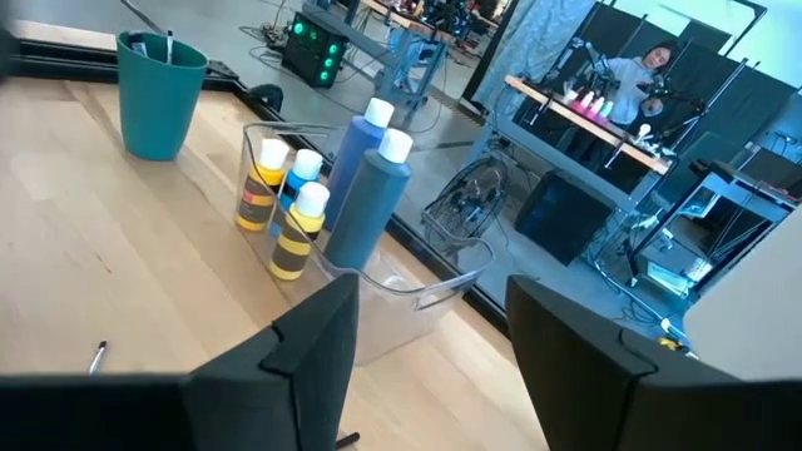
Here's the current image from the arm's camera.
Q: How wide is the yellow paint bottle near (260, 192) from the gripper's point of view in centimetres? Roughly is fine. Format: JSON
A: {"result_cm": 3}
Q: So how long's the yellow paint bottle near (260, 192) in centimetres? Roughly is fine. Format: JSON
A: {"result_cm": 11}
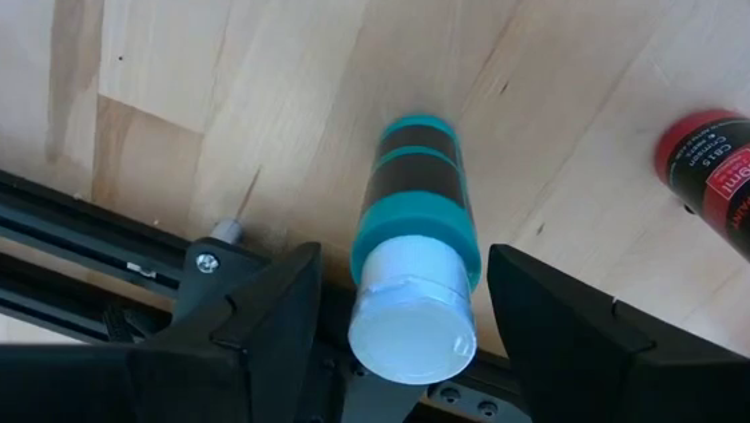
Q: How wide is the small teal paint bottle near (415, 250) from the gripper's point of view in centimetres? Roughly is fine. Format: JSON
A: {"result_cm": 3}
